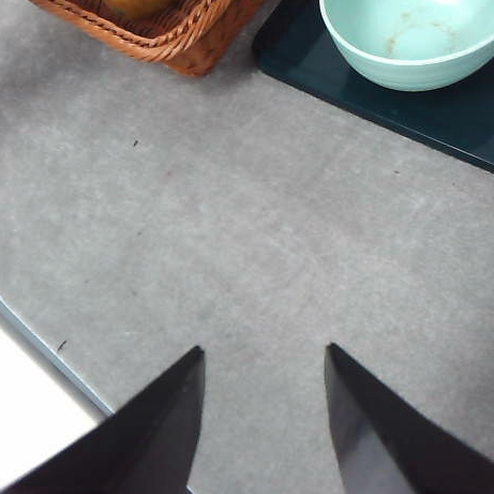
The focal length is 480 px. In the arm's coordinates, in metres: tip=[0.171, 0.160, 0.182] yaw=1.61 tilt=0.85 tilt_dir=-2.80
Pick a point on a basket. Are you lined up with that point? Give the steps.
Basket: pixel (191, 34)
Spot straight below the gripper: (356, 419)
Error right in the image ≈ -0.078 m
Error up in the image ≈ 0.231 m
Image right, in the arm's axes = (cos(yaw), sin(yaw)) = (cos(1.61), sin(1.61)) = (-0.039, 0.999)
Image up, in the arm's axes = (-sin(yaw), cos(yaw)) = (-0.999, -0.039)
Move = error right · image right + error up · image up = -0.078 · (-0.039, 0.999) + 0.231 · (-0.999, -0.039) = (-0.228, -0.087) m
Target = tip + move = (0.171, 0.160) + (-0.228, -0.087) = (-0.057, 0.073) m
Distance to move = √((-0.228)² + (-0.087)²) = 0.244 m
Lined up (within 0.02 m)? 0.244 ≥ 0.02, so no
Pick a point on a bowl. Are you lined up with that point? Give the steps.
Bowl: pixel (412, 40)
Spot straight below the gripper: (356, 419)
Error right in the image ≈ 0.059 m
Error up in the image ≈ 0.242 m
Image right, in the arm's axes = (cos(yaw), sin(yaw)) = (cos(1.61), sin(1.61)) = (-0.039, 0.999)
Image up, in the arm's axes = (-sin(yaw), cos(yaw)) = (-0.999, -0.039)
Move = error right · image right + error up · image up = 0.059 · (-0.039, 0.999) + 0.242 · (-0.999, -0.039) = (-0.244, 0.050) m
Target = tip + move = (0.171, 0.160) + (-0.244, 0.050) = (-0.073, 0.210) m
Distance to move = √((-0.244)² + 0.050²) = 0.249 m
Lined up (within 0.02 m)? 0.249 ≥ 0.02, so no
